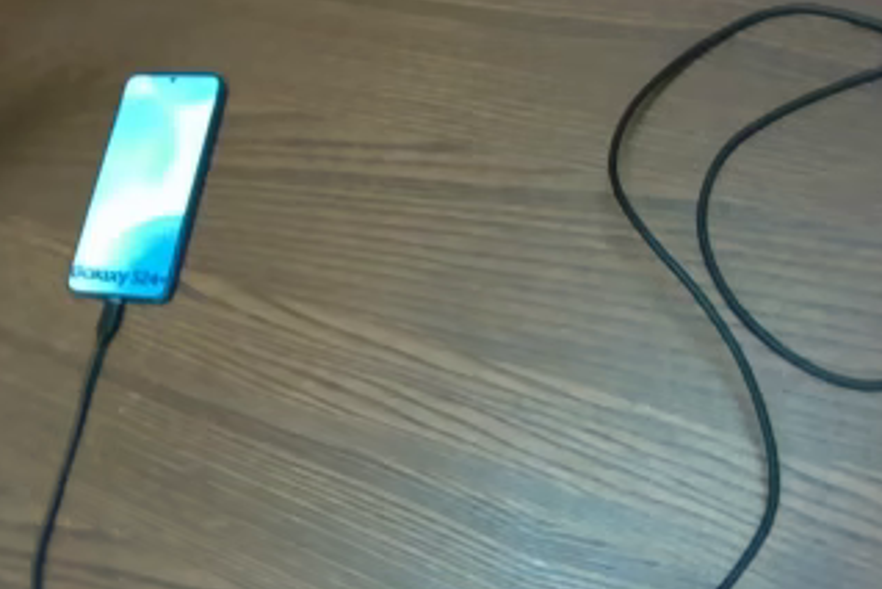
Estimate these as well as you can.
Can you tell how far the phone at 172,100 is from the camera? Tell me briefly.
The phone at 172,100 lies at roughly 0.595m from the camera.
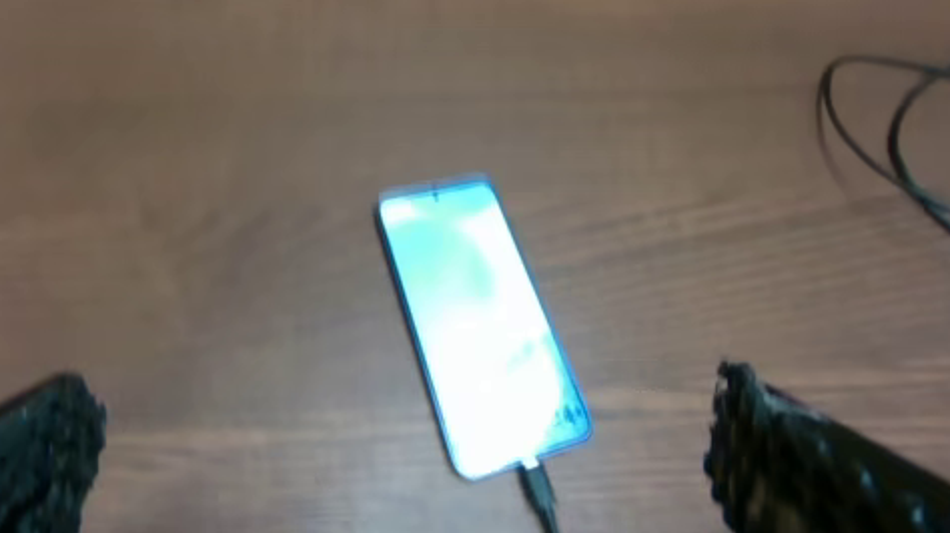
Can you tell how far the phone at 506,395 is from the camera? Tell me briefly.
The phone at 506,395 lies at roughly 0.335m from the camera.
